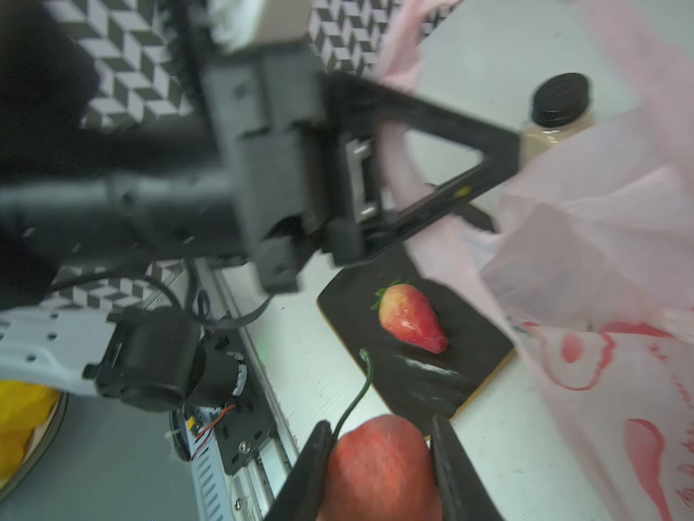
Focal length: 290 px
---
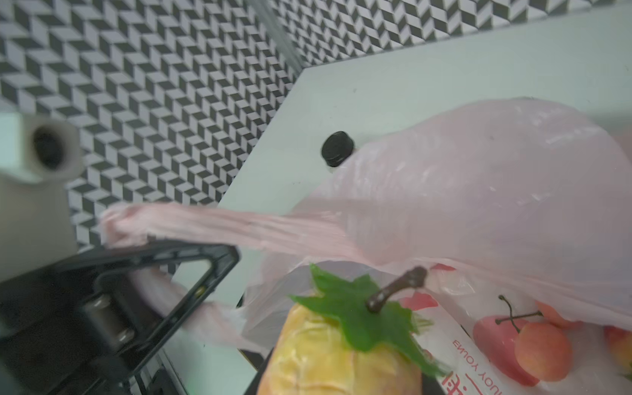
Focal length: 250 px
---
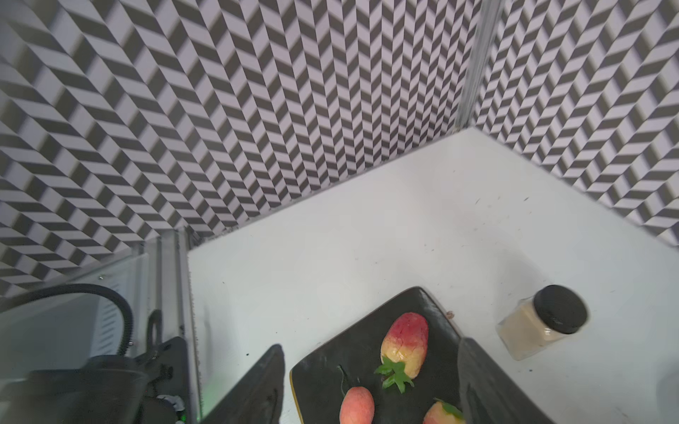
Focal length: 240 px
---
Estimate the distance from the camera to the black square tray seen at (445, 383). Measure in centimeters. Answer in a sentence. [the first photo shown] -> The camera depth at the black square tray seen at (445, 383) is 25.8 cm.
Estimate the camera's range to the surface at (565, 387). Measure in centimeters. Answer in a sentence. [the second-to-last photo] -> The surface at (565, 387) sits 17.5 cm from the camera.
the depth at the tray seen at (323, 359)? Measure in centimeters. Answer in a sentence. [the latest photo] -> The camera depth at the tray seen at (323, 359) is 29.7 cm.
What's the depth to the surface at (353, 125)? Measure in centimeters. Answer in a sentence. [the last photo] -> The z-distance from the camera to the surface at (353, 125) is 53.1 cm.
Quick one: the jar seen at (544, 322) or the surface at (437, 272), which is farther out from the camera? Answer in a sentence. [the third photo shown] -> Seen from the camera, of the surface at (437, 272) and the jar seen at (544, 322) the further one is the surface at (437, 272).
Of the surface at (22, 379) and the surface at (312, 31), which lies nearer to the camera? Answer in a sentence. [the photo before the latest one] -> Of the surface at (22, 379) and the surface at (312, 31), the camera is closer to the surface at (22, 379).
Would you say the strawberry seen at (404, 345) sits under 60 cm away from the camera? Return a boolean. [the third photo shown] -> true
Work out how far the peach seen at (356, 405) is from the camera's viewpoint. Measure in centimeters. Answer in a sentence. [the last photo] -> As far as I can tell, the peach seen at (356, 405) is 24.2 cm from the camera.
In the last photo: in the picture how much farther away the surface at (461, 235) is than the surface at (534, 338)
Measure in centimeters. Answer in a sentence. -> Along the optical axis, the surface at (461, 235) is offset behind the surface at (534, 338) by 16.1 cm.
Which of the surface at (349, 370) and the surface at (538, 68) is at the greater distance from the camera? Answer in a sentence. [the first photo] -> From the camera's viewpoint, the farther of the surface at (349, 370) and the surface at (538, 68) is the surface at (538, 68).
